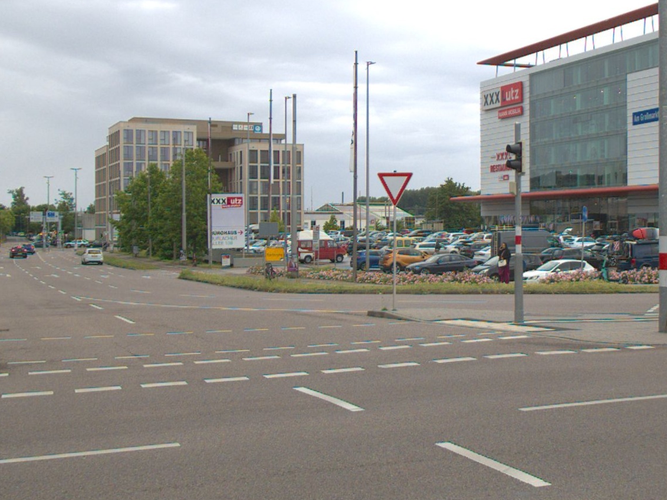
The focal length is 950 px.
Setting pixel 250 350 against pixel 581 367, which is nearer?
pixel 581 367

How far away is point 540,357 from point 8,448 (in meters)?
6.69

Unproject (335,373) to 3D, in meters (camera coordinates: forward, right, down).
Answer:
(11.52, 0.04, 1.41)

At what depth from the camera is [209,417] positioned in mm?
8797

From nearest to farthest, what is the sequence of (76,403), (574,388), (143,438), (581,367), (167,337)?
(143,438), (574,388), (76,403), (581,367), (167,337)

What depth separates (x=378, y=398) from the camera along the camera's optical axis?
30.7 feet

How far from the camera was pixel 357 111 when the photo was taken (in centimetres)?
4681

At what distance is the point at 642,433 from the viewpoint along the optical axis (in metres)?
7.27

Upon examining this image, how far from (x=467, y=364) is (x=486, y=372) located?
82cm

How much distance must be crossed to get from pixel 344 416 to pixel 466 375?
263 cm

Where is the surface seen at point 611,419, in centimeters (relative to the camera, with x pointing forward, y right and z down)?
(782, 231, 135)

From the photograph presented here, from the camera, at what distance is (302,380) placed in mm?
11023

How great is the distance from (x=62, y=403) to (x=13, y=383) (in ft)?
6.64

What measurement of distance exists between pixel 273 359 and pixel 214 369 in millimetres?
1101

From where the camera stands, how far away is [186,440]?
26.0 feet

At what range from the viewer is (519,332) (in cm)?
1545

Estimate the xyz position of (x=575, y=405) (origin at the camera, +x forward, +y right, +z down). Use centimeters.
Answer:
(848, 218, 134)

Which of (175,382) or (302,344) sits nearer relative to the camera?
(175,382)

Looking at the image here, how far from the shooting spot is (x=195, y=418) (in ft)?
28.6

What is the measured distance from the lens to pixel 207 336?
1763 centimetres

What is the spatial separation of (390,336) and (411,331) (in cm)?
94

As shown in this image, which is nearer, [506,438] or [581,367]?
[506,438]

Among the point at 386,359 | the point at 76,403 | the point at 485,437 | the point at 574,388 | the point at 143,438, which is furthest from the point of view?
the point at 386,359
